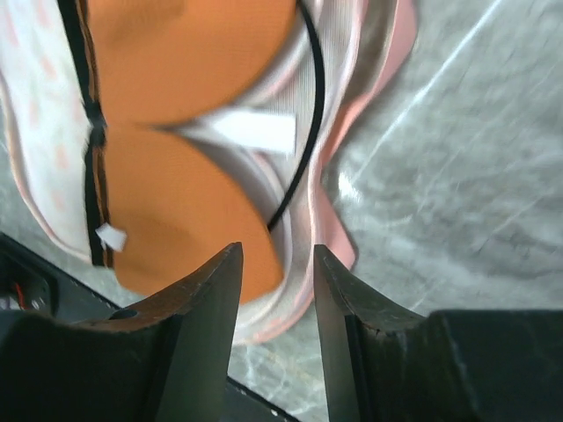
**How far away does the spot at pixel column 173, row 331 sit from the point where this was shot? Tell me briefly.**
Estimated at 65 millimeters.

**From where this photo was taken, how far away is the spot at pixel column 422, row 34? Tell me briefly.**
Maybe 167 millimeters.

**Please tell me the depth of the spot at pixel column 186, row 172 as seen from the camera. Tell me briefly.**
Maybe 198 millimeters.

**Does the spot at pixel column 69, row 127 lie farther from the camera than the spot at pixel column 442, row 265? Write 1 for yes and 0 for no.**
1

